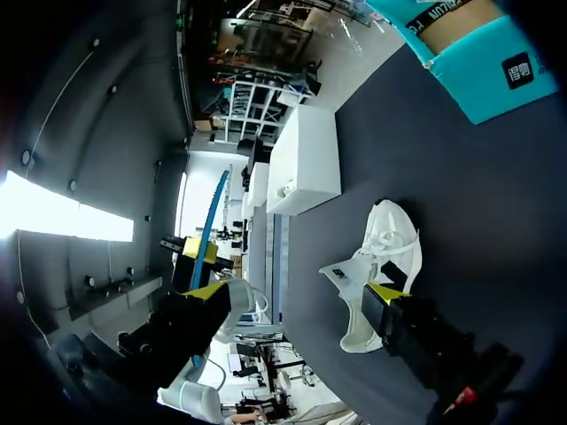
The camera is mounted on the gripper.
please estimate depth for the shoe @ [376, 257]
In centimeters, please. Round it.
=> 27 centimeters.
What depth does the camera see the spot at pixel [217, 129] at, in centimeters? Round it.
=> 435 centimeters.
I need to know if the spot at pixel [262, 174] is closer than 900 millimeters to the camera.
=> No.
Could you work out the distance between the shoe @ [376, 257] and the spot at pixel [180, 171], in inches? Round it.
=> 204 inches.
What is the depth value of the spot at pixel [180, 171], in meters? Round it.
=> 4.12 meters.
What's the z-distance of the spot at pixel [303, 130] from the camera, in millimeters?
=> 510 millimeters.
